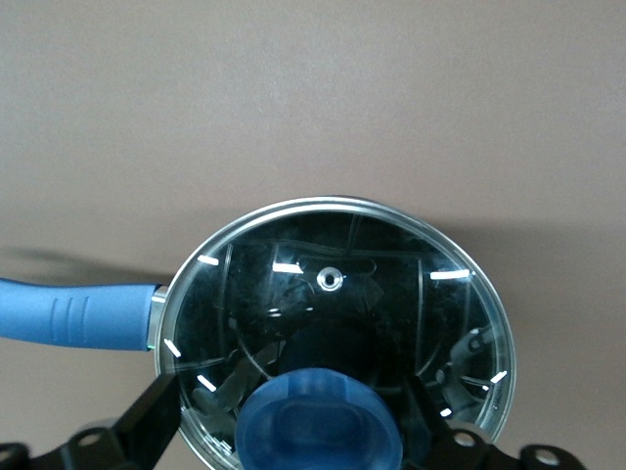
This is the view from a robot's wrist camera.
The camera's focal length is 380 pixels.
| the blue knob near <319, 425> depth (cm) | 14.0 |
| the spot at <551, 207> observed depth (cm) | 23.8 |
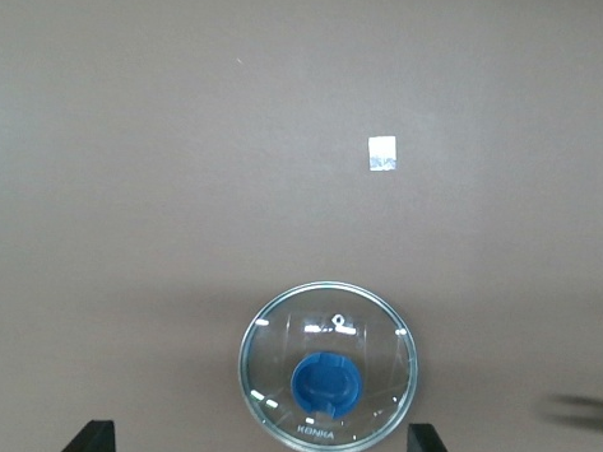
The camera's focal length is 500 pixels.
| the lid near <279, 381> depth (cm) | 47.5 |
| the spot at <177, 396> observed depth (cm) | 48.3 |
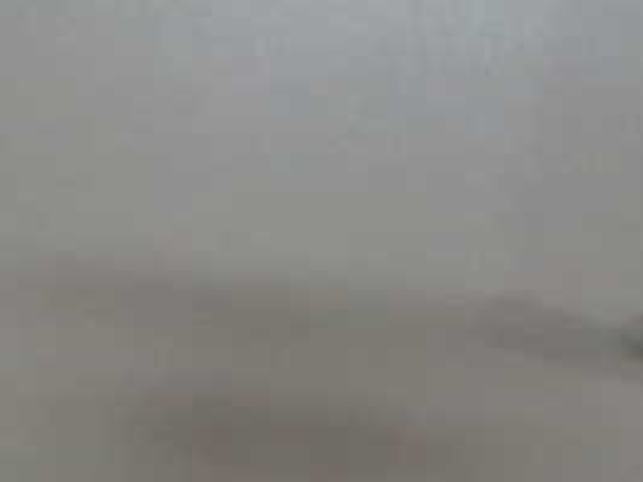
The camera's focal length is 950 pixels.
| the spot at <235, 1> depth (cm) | 55.6 |
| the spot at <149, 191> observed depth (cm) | 57.7 |
